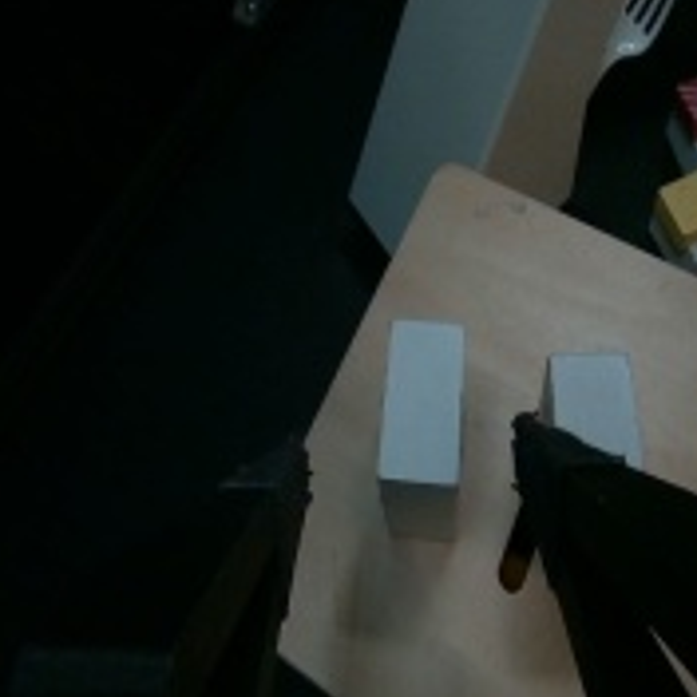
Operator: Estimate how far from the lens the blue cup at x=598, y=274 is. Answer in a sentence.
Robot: I don't see the blue cup anywhere in the frame.
Operator: Can the camera see the white box right now? Return a boolean.
Robot: true
